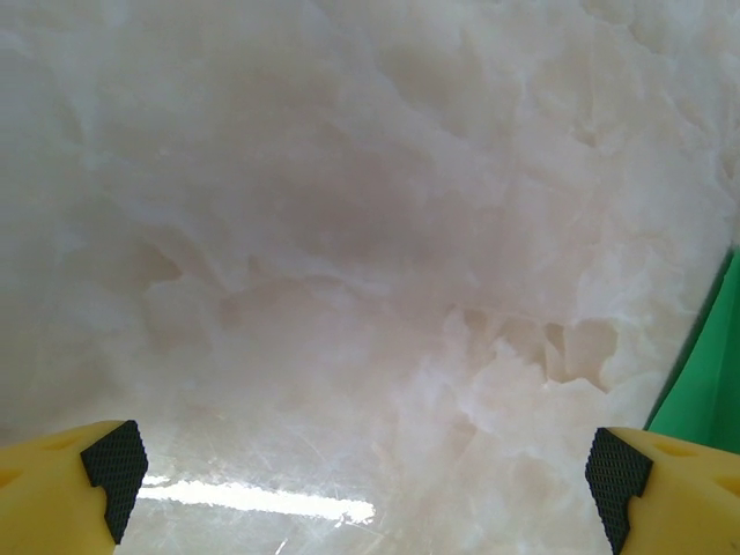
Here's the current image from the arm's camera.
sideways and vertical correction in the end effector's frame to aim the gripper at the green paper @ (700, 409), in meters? Move the gripper 0.153 m to the right and 0.071 m down.
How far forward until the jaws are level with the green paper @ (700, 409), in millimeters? I'd say 91 mm.
